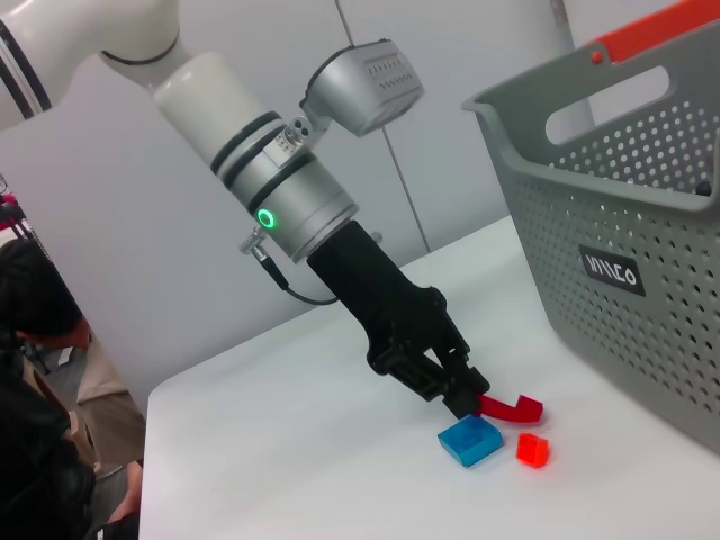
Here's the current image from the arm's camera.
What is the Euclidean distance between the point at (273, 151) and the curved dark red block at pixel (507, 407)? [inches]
9.1 in
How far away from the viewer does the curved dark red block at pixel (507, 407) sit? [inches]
18.2 in
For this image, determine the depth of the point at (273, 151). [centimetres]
43.0 cm
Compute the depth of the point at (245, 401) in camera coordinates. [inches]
25.7 in
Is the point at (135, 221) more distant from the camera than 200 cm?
nope
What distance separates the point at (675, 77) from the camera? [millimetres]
549 mm
